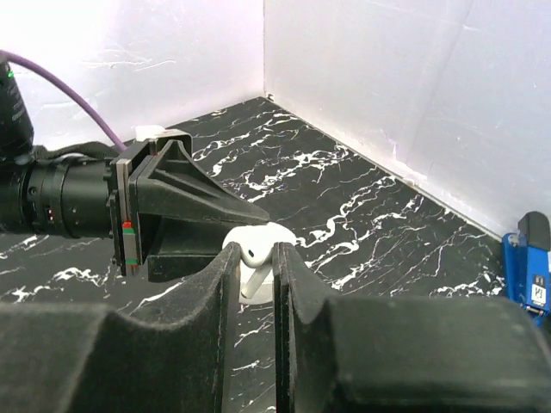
**Question:** Give me the depth of pixel [417, 81].
**Answer:** 52.2 cm.

**Question:** How far is pixel [364, 182] from where the picture was taken?
**Answer:** 57.0 cm.

**Question:** More than 100 cm between the camera and pixel [485, 231]?
**Answer:** No.

